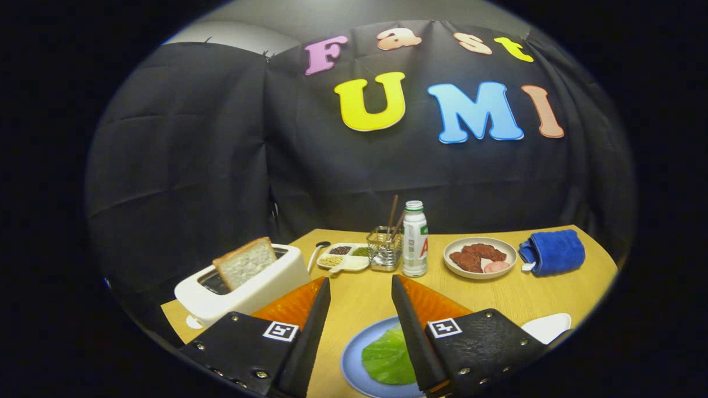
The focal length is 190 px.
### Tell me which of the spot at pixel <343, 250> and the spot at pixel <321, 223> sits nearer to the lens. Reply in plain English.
Of the spot at pixel <321, 223> and the spot at pixel <343, 250>, the one nearer the lens is the spot at pixel <343, 250>.

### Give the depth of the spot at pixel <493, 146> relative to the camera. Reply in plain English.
In this image, the depth of the spot at pixel <493, 146> is roughly 0.54 metres.

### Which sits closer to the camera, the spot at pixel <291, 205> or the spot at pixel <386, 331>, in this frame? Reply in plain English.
Of the two, the spot at pixel <291, 205> and the spot at pixel <386, 331>, the one nearest the camera is the spot at pixel <386, 331>.

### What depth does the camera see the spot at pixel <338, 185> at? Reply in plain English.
The spot at pixel <338, 185> is at a depth of 0.82 metres.

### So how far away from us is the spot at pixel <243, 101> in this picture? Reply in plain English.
Relative to the camera, the spot at pixel <243, 101> sits at a depth of 0.79 metres.

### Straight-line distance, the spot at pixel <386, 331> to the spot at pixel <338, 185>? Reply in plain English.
The straight-line distance between the spot at pixel <386, 331> and the spot at pixel <338, 185> is 0.68 metres.

